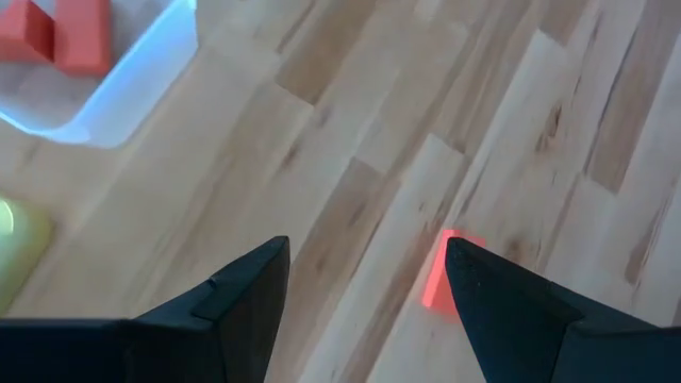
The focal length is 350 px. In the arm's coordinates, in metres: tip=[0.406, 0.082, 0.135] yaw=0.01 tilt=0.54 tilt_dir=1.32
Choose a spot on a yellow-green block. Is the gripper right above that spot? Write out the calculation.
Yellow-green block: pixel (25, 221)
Where the gripper would land: (327, 255)
Offset right in the picture ≈ -0.177 m
Offset up in the picture ≈ 0.019 m
Picture right, in the arm's axes = (cos(yaw), sin(yaw)) = (cos(0.01), sin(0.01)) = (1.000, 0.010)
Picture up, in the arm's axes = (-sin(yaw), cos(yaw)) = (-0.010, 1.000)
Move = offset right * picture right + offset up * picture up = -0.177 * (1.000, 0.010) + 0.019 * (-0.010, 1.000) = (-0.177, 0.017) m
New position = tip + move = (0.406, 0.082) + (-0.177, 0.017) = (0.229, 0.099) m
Distance to move = sqrt((-0.177)^2 + 0.017^2) = 0.178 m
Lined up (within 0.02 m)? 0.178 >= 0.02, so no
